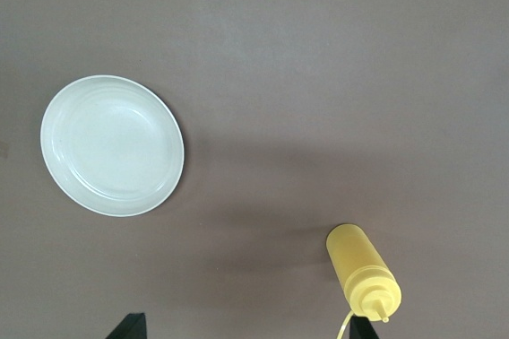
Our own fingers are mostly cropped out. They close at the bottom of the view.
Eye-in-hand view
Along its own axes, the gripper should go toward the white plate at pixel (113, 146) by twenty-two centimetres left and nine centimetres up.
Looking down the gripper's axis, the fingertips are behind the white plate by thirty-five centimetres.
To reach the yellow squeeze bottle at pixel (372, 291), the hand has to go right.
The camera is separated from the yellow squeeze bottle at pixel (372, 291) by thirty-nine centimetres.
